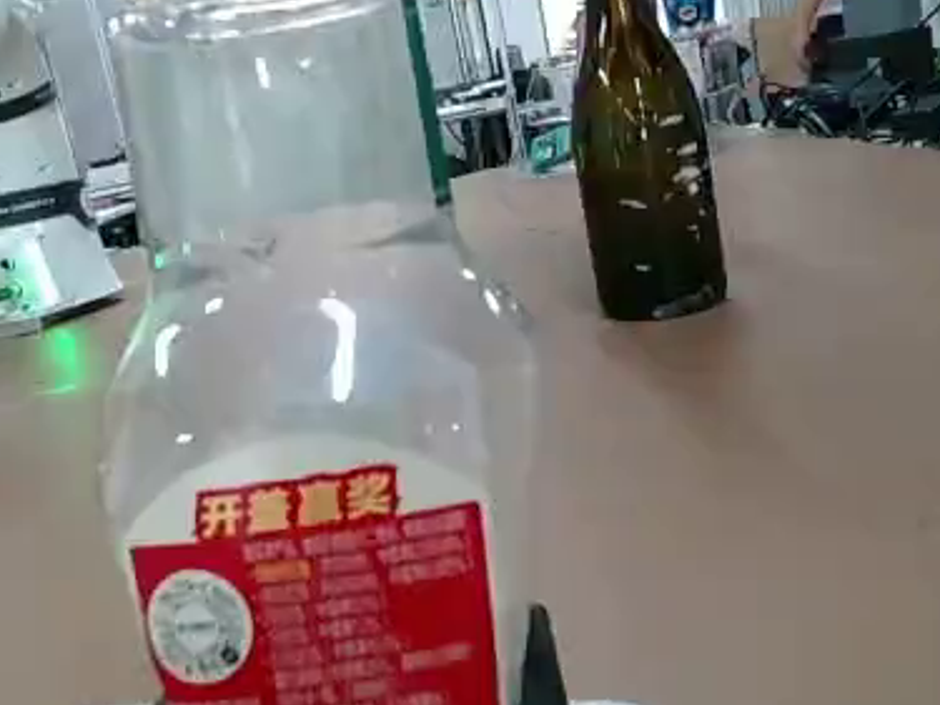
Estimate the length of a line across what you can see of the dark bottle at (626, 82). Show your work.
Physical span ≈ 7.1 cm
Opposite edges: (575, 91), (686, 73)
Span in the image = sqrt((686 - 575)^2 + (91 - 73)^2) = 112 px
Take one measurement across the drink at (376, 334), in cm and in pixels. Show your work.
Physical span ≈ 4.8 cm
Opposite edges: (133, 340), (519, 331)
Span in the image = sqrt((519 - 133)^2 + (340 - 331)^2) = 386 px
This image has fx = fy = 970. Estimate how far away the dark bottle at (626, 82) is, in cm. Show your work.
Depth = focal length * physical span / span in the image = 970 * 7.1 / 112 = 61.5 cm
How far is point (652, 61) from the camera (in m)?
0.605
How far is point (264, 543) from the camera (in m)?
0.107
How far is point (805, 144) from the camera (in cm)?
128.1
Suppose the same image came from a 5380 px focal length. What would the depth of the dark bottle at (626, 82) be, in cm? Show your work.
Depth = focal length * physical span / span in the image = 5380 * 7.1 / 112 = 341.1 cm
